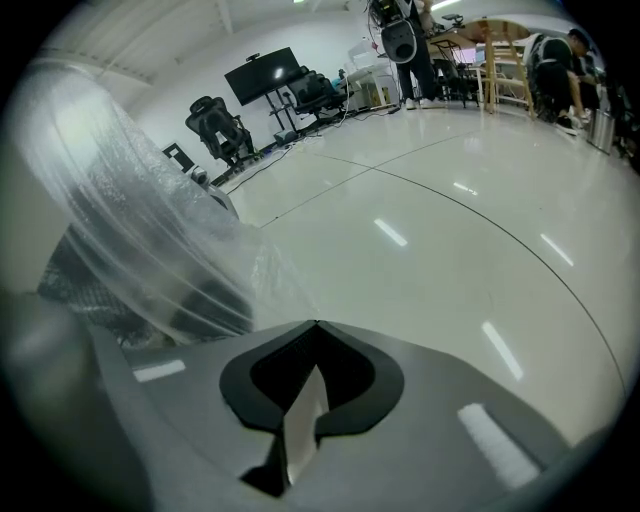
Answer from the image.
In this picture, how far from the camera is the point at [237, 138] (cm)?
145.4 cm
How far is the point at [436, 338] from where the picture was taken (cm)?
8.4 cm
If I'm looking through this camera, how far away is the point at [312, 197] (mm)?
302 mm
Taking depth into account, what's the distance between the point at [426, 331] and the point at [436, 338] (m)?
0.009 m
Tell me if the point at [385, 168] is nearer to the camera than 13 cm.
nope
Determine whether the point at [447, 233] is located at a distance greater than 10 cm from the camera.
yep
